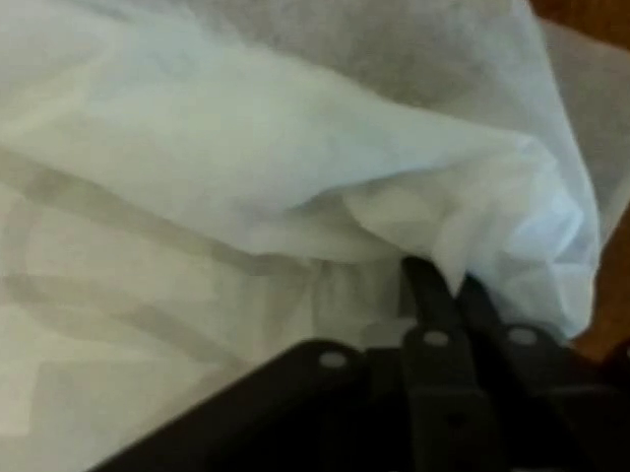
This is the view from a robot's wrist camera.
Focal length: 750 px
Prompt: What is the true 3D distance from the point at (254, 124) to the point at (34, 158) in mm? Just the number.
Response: 48

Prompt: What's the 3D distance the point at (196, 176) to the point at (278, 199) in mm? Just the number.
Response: 18

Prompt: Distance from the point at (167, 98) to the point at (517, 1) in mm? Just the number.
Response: 73

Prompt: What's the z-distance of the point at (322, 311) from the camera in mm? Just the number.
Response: 168

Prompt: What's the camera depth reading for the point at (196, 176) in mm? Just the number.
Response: 152

